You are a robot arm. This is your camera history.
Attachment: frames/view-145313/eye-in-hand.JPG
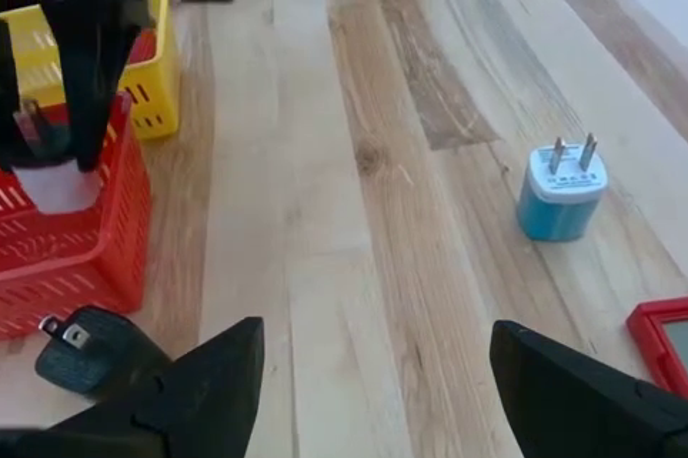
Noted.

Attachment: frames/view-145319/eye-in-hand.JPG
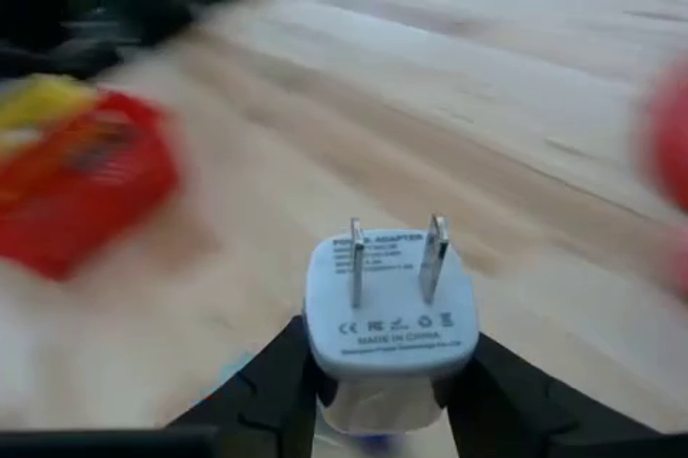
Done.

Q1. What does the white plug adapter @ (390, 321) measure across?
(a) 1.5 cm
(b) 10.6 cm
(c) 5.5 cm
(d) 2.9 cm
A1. (d)

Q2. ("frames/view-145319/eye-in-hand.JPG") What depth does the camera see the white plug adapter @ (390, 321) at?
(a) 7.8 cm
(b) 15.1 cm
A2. (a)

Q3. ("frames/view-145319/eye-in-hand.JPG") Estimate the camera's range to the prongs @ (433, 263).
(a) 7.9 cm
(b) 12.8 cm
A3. (a)

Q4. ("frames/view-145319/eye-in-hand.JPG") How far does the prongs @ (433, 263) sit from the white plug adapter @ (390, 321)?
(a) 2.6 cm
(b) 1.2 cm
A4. (b)

